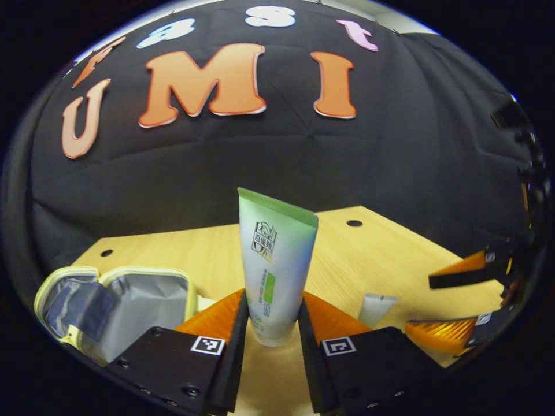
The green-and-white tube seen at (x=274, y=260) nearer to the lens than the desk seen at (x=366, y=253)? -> Yes
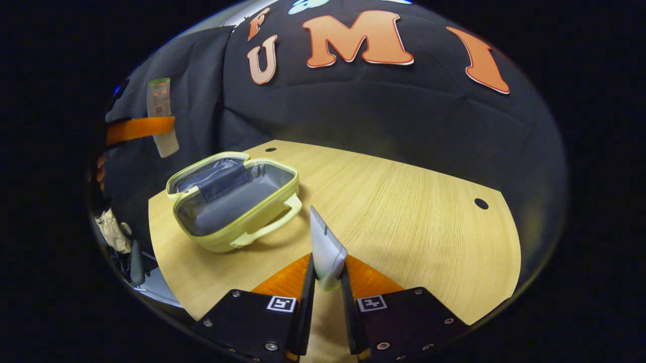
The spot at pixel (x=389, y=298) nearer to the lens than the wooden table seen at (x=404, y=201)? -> Yes
